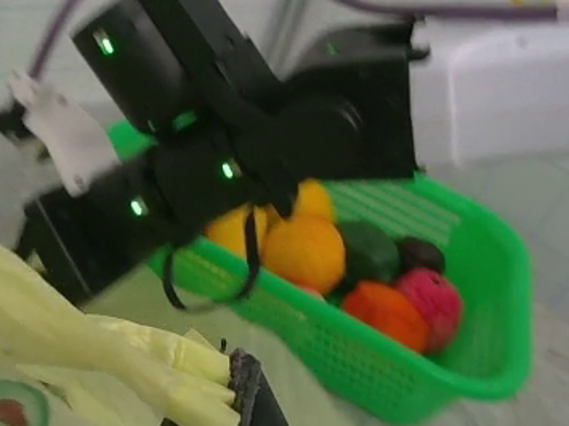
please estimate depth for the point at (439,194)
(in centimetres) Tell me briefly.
The point at (439,194) lies at roughly 64.2 cm from the camera.
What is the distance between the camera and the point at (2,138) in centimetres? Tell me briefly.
The point at (2,138) has a depth from the camera of 62.3 cm.
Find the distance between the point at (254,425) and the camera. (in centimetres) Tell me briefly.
Relative to the camera, the point at (254,425) sits at a depth of 7.2 cm.
